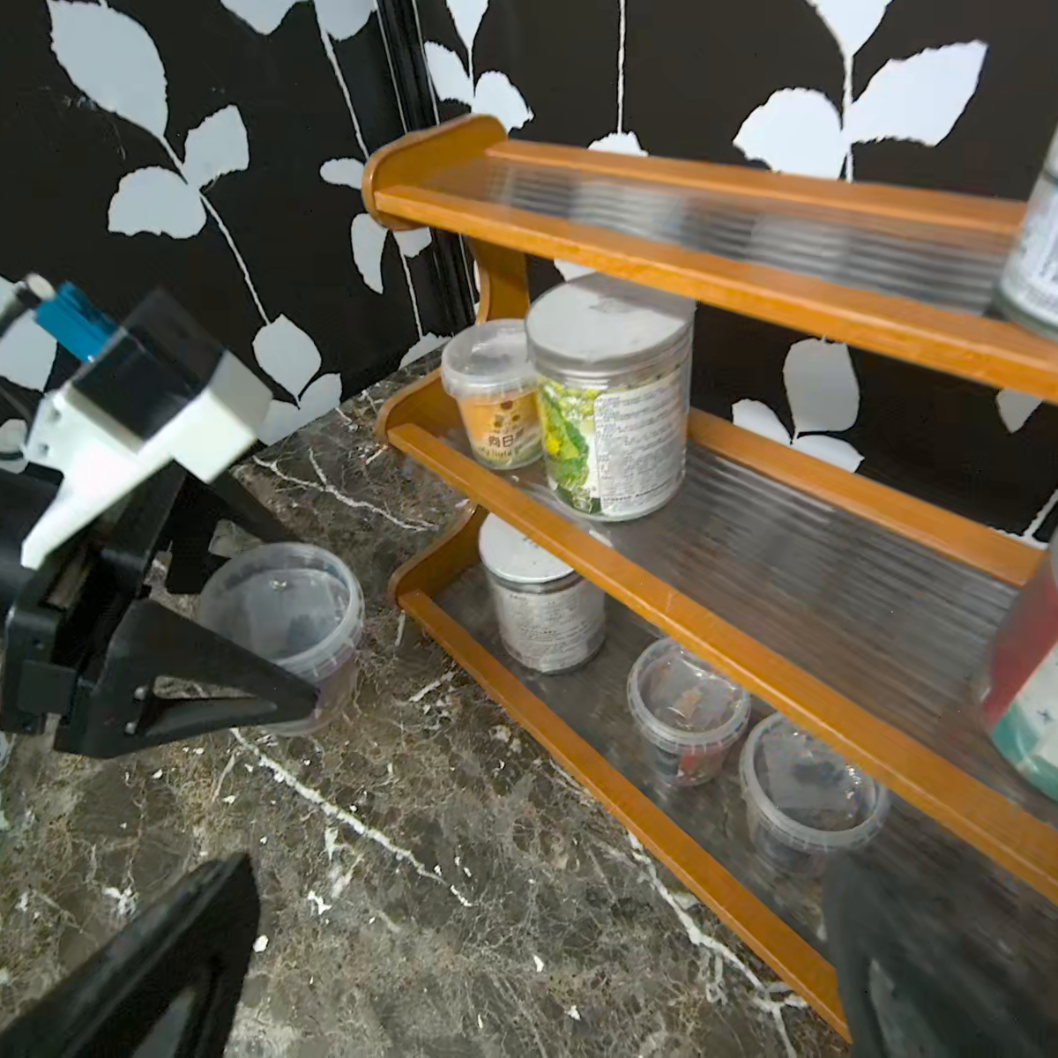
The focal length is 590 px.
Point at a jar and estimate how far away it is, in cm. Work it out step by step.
Position in the image: (607, 328)
Edge pixels: (541, 393), (689, 401)
Size in pixels = √((689 - 541)² + (401 - 393)²) = 148 px
Real size ≈ 7.6 cm
Depth = focal length × real size / size in pixels = 590 × 7.6 / 148 = 30.3 cm
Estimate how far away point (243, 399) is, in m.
0.193
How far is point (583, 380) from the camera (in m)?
0.280
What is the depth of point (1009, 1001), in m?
0.063
